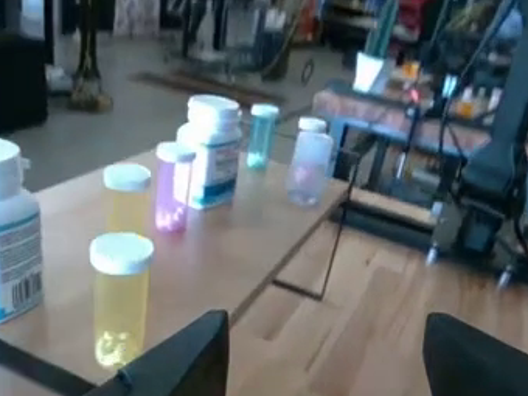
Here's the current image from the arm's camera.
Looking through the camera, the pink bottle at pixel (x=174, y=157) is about 335 millimetres away.
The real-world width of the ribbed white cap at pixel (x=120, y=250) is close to 25 millimetres.
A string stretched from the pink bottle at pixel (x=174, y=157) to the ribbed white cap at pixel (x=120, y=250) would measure 140 millimetres.
